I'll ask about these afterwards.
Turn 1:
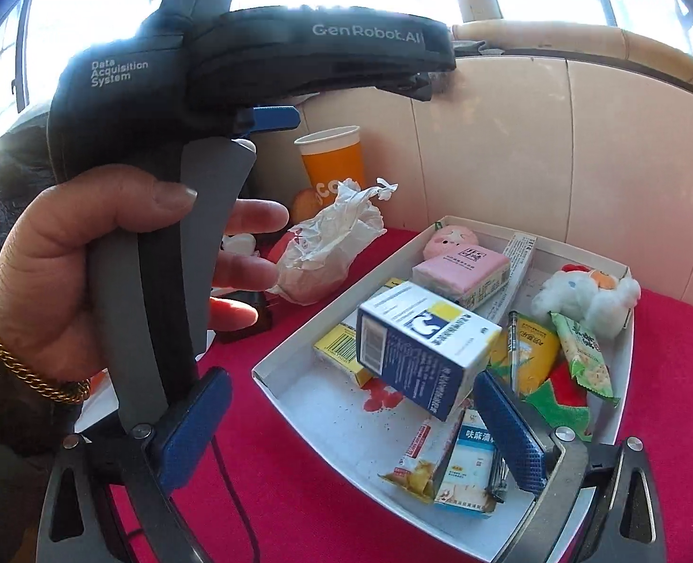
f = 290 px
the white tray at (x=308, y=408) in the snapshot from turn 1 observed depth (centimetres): 23
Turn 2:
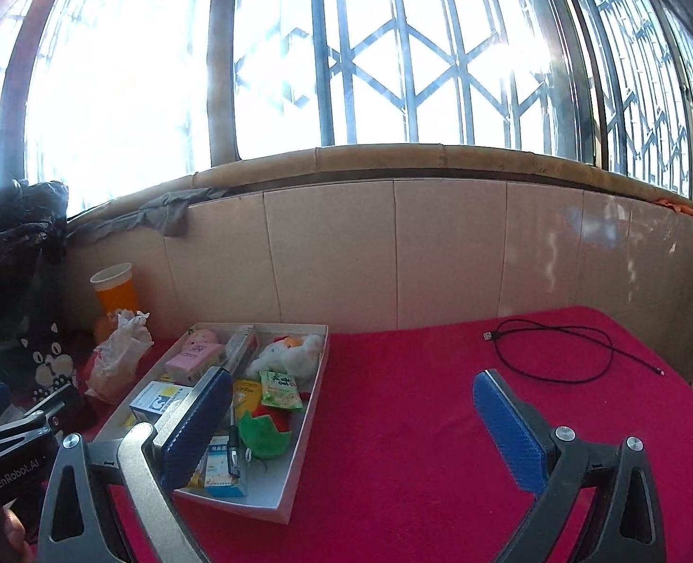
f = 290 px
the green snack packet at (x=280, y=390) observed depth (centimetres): 31
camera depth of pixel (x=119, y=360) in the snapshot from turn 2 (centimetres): 30
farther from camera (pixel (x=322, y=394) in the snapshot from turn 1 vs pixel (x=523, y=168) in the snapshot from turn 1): pixel (x=523, y=168) in the snapshot from turn 1
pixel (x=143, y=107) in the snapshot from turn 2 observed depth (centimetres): 51
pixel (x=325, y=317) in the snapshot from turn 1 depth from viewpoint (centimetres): 27
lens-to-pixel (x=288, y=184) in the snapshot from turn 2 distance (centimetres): 45
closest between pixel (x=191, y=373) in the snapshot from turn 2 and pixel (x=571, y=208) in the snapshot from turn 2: pixel (x=191, y=373) in the snapshot from turn 2
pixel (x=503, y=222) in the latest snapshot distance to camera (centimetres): 44
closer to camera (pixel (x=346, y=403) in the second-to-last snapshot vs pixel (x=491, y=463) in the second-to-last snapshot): pixel (x=491, y=463) in the second-to-last snapshot
